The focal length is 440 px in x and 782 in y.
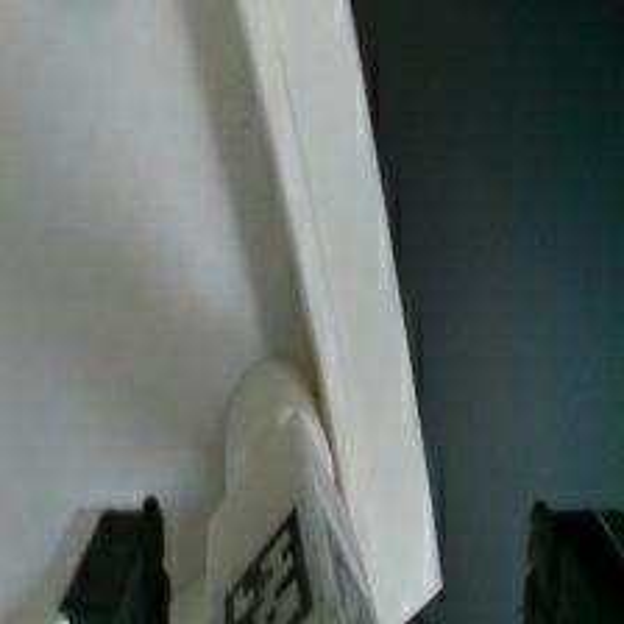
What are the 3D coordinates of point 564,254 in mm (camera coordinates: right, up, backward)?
(103, 12, -183)

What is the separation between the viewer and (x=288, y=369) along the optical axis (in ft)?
0.50

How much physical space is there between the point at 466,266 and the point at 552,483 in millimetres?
76

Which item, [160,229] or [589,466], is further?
[589,466]

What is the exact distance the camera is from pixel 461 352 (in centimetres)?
17.7

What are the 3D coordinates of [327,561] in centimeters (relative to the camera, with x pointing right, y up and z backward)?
(0.2, -2.9, -8.9)

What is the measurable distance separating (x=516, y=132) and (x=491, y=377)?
0.183 ft

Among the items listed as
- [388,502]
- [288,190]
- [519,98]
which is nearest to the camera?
[288,190]

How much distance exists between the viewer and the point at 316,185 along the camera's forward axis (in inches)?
4.88

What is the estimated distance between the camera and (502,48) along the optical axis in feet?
0.54

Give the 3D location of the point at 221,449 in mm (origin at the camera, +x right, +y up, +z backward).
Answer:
(-34, -29, -157)

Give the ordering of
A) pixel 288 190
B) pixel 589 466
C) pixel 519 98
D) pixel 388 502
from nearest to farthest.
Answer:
pixel 288 190
pixel 388 502
pixel 519 98
pixel 589 466

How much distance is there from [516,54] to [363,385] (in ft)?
0.31

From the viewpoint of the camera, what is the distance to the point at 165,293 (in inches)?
5.70

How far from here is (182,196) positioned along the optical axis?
0.14 metres

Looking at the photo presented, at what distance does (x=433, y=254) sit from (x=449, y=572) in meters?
0.08

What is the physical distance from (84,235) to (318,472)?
8.5cm

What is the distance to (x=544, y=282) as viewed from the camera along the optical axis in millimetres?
182

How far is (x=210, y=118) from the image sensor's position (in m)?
0.14

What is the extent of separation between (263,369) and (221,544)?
0.155 feet

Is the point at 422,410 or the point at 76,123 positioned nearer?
the point at 76,123

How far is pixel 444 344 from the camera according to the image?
17.5 centimetres
